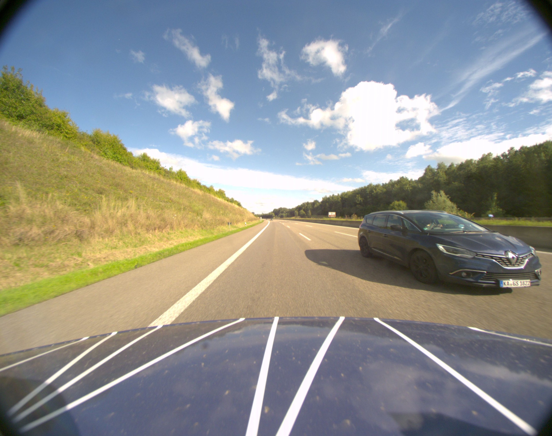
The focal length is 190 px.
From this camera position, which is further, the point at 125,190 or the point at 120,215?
the point at 125,190

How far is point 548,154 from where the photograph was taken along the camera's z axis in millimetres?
40519

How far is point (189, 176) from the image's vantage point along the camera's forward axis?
5898 cm

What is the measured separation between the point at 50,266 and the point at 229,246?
7109mm

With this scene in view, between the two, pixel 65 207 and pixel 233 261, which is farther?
pixel 65 207

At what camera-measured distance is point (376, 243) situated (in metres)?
6.37

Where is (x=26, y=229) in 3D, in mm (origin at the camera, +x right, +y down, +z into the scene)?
(-9030, 327, 6983)

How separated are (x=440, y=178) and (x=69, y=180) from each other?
267 feet

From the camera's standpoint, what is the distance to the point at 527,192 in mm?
42637

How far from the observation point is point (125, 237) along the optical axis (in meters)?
11.0

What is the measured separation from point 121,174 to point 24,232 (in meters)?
17.4

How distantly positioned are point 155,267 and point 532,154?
279ft

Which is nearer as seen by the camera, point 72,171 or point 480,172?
point 72,171

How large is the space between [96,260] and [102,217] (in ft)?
11.1

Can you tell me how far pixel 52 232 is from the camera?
7435 millimetres

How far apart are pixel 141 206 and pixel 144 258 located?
32.5 ft

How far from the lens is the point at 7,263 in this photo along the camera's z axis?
5.87 metres

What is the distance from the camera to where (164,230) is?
570 inches

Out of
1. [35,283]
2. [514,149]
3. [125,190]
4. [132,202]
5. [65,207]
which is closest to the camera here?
[35,283]

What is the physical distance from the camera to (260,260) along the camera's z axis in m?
7.81

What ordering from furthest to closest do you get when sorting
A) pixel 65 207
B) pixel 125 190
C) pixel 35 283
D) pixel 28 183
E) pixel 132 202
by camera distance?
pixel 125 190, pixel 132 202, pixel 28 183, pixel 65 207, pixel 35 283

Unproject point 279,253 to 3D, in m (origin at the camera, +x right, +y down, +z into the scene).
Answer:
(0.09, 1.53, 9.08)

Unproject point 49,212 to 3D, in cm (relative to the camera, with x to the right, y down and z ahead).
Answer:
(-962, -31, 818)
